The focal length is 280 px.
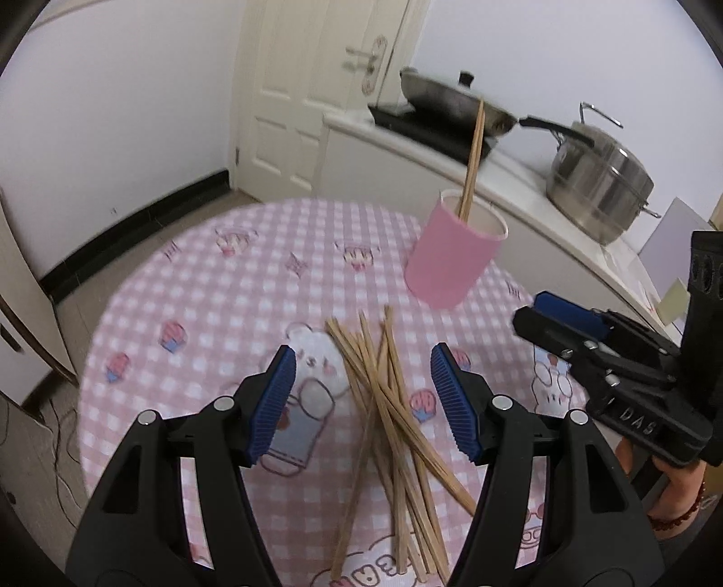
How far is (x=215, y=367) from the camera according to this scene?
19.9 centimetres

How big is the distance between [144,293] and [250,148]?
1.435 meters

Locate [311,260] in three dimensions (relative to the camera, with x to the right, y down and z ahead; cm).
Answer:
(-6.0, -2.0, 31.4)

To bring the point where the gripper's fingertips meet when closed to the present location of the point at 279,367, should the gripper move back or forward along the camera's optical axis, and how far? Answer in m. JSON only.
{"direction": "back", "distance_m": 0.032}

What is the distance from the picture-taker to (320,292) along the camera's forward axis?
0.284 metres

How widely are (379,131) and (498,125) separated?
27.0cm

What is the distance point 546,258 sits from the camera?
0.460 m

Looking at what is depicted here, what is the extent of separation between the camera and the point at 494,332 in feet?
0.995

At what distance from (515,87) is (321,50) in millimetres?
779

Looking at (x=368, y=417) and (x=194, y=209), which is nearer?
(x=368, y=417)

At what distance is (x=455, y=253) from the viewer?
0.257 metres

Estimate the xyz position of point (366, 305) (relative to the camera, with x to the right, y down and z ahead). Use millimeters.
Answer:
(3, 28, 288)

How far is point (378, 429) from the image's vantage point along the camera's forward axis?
199 millimetres

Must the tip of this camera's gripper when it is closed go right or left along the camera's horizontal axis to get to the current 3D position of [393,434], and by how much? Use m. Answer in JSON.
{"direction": "right", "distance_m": 0.022}

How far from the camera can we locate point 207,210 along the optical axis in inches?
54.91

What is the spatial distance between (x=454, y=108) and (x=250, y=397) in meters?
0.629

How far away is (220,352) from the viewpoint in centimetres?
21.0

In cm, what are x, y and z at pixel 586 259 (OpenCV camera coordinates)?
(42.7, -3.7, 41.3)

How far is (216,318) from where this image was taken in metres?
0.231

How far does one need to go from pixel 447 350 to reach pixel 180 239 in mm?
320

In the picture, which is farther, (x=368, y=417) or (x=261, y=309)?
(x=261, y=309)

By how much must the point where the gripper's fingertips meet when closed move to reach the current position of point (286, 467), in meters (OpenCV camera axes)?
(-0.055, 0.100, 0.032)

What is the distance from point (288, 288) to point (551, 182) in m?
0.661

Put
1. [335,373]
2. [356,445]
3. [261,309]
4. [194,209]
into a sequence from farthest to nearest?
[194,209] > [261,309] > [335,373] > [356,445]

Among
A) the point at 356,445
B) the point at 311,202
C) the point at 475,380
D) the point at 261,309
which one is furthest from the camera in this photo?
the point at 311,202

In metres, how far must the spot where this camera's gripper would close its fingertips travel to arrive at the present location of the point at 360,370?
0.103
